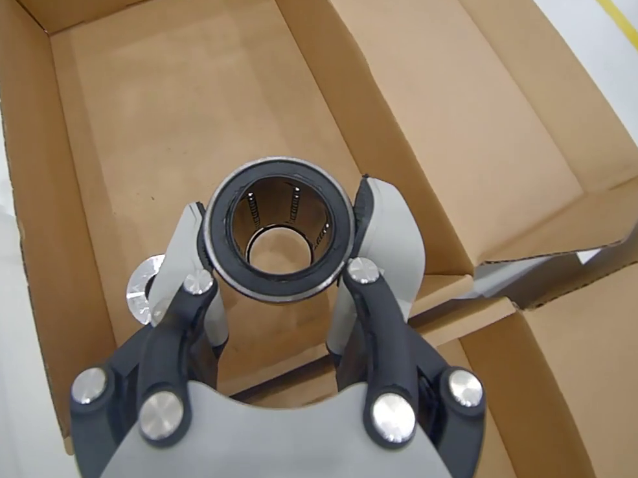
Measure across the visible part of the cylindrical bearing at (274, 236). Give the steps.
Physical size ≈ 5.2 cm
Edge pixels: (242, 294), (315, 166)
Apparent size = √((315 - 242)² + (294 - 166)²) = 147 px
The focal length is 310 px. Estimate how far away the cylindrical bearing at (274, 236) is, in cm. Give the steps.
Distance = focal length · physical size / apparent size = 310 · 5.2 / 147 = 11.0 cm
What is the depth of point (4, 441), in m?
0.185
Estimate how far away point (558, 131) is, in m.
0.261
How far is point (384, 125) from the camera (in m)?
0.183
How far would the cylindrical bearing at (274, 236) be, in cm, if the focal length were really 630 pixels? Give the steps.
Distance = focal length · physical size / apparent size = 630 · 5.2 / 147 = 22.3 cm
